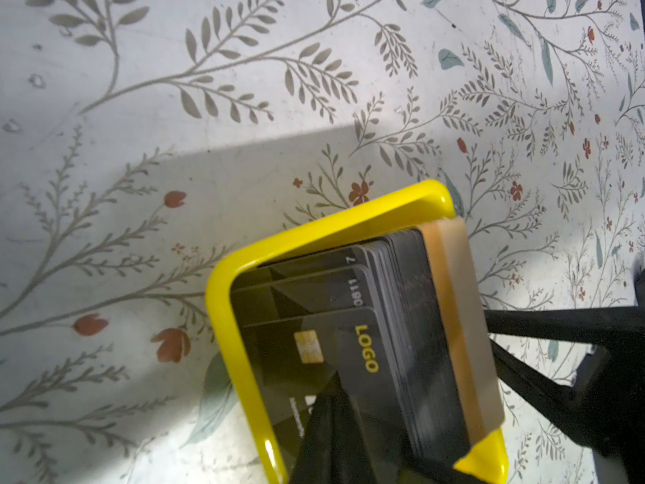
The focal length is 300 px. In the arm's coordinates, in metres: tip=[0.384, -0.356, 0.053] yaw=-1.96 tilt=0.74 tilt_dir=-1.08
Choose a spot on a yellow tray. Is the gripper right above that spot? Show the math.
Yellow tray: pixel (422, 203)
Going straight down, the gripper lands at: (306, 394)
Gap right in the picture ≈ 0.039 m
Gap up in the picture ≈ 0.063 m
Picture right, in the arm's axes = (cos(yaw), sin(yaw)) = (cos(-1.96), sin(-1.96)) = (-0.379, -0.925)
Picture up, in the arm's axes = (-sin(yaw), cos(yaw)) = (0.925, -0.379)
Move = gap right * picture right + gap up * picture up = 0.039 * (-0.379, -0.925) + 0.063 * (0.925, -0.379) = (0.043, -0.060) m
Goal = tip + move = (0.384, -0.356) + (0.043, -0.060) = (0.427, -0.416) m
Length of the move = sqrt(0.043^2 + (-0.060)^2) = 0.074 m
Lined up (within 0.02 m)? 0.074 >= 0.02, so no
